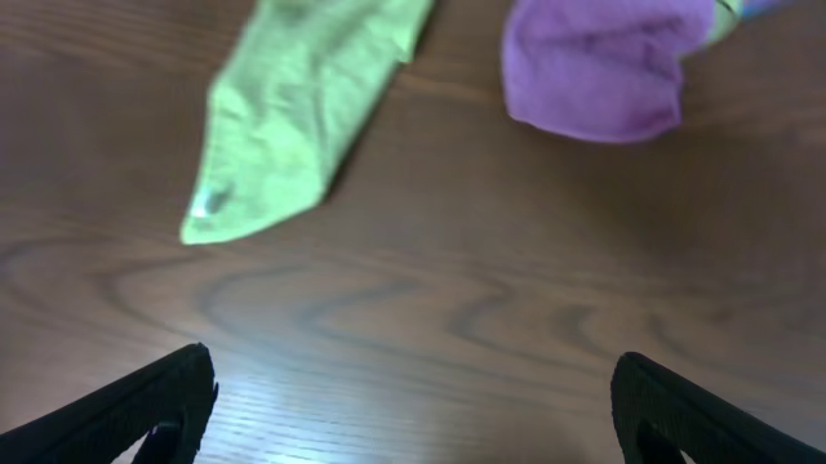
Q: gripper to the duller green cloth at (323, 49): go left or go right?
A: Left
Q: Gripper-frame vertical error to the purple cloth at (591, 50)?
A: Up 6.3 cm
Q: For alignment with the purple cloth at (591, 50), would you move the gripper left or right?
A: Right
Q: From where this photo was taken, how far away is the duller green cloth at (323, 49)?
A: Approx. 37.5 cm
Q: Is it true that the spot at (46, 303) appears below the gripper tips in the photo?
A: No
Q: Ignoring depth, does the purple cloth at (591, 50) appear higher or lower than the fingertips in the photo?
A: Higher
